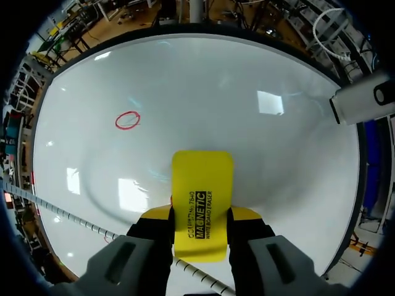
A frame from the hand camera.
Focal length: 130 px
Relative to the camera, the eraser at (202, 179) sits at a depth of 9.4 cm.
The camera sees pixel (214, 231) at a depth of 8.9 cm.
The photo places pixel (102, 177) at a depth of 12.2 cm.
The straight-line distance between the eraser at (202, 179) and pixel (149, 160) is 6.3 cm.
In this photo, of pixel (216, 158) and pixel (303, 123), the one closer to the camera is pixel (216, 158).
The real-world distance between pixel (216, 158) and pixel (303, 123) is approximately 14.0 cm.
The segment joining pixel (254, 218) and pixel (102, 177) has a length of 16.4 cm.
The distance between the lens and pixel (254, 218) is 7.5 cm.
